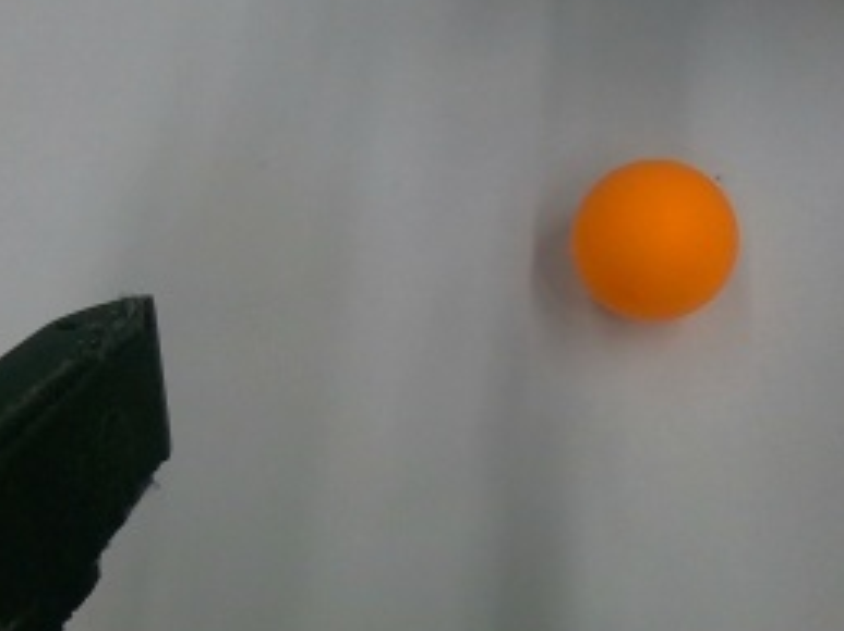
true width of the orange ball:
3.8 centimeters
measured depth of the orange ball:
16.4 centimeters
